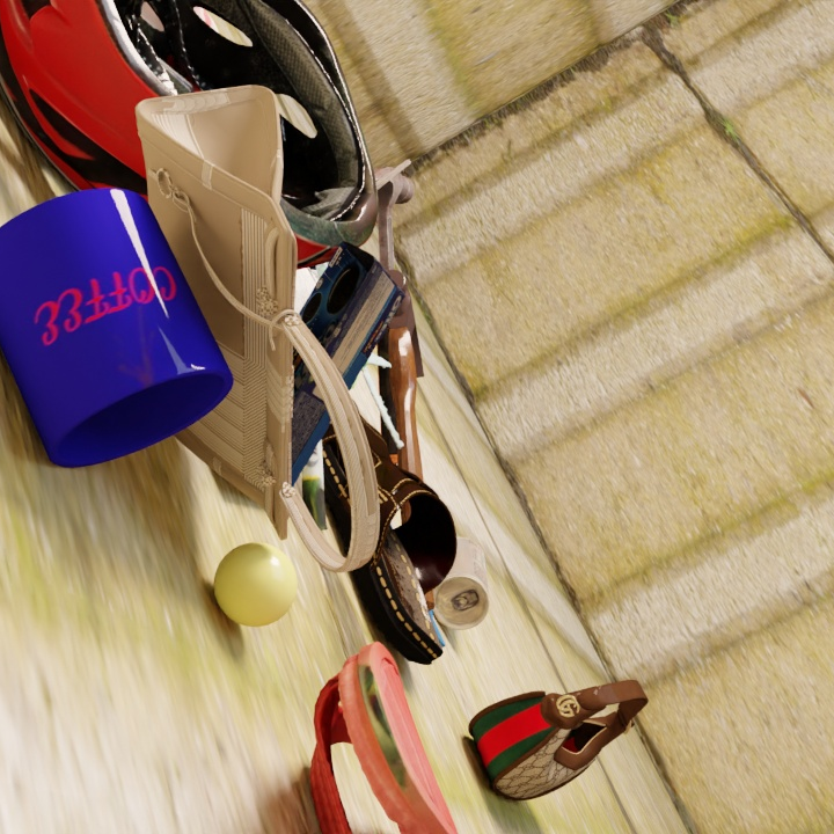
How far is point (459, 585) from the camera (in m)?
1.01
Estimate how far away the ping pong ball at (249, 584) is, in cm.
50.7
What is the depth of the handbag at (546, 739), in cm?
85.1
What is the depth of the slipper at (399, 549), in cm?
83.1
